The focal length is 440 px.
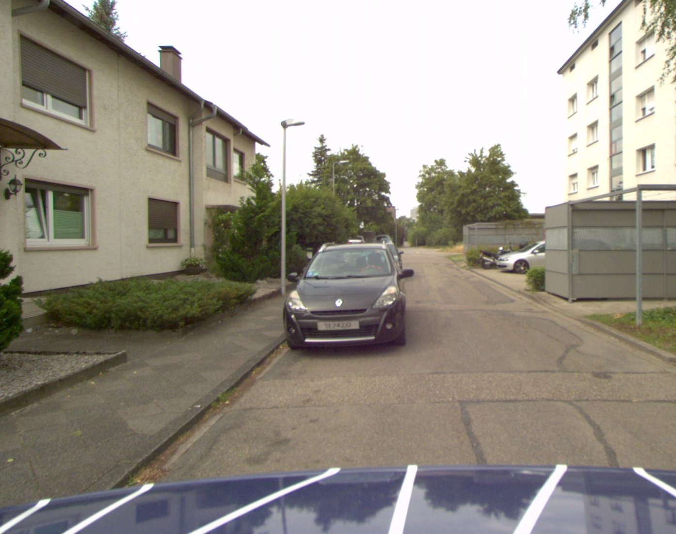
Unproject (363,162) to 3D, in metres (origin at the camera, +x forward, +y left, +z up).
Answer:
(45.90, -3.17, 10.94)

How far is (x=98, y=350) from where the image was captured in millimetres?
6930

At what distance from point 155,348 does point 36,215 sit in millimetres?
5286

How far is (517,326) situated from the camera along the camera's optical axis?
7.87m

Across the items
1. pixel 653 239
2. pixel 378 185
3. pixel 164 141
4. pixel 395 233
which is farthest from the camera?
pixel 395 233

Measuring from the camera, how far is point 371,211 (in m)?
46.6

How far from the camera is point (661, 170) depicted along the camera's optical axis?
58.8 ft

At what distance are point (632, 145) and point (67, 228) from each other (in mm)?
23874

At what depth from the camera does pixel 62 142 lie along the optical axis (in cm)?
1053

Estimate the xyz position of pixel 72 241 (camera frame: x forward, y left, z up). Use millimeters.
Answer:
(11194, 5799, 626)

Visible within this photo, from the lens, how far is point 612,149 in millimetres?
22777

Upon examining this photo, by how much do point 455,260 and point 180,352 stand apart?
2296cm

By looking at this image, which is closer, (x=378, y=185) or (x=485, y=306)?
(x=485, y=306)

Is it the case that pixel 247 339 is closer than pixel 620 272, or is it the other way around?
pixel 247 339

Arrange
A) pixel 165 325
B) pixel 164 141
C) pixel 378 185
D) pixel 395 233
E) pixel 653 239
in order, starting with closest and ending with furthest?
pixel 165 325 < pixel 653 239 < pixel 164 141 < pixel 378 185 < pixel 395 233

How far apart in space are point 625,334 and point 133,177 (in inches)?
489

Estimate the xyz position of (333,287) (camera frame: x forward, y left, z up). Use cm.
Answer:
(646, -2, -29)

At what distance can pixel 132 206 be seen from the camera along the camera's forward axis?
508 inches

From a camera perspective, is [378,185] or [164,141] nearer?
[164,141]

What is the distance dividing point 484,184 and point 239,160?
15866 mm

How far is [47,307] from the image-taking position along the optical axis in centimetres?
765

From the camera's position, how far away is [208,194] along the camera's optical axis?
646 inches

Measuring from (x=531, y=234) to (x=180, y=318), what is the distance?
72.3 feet
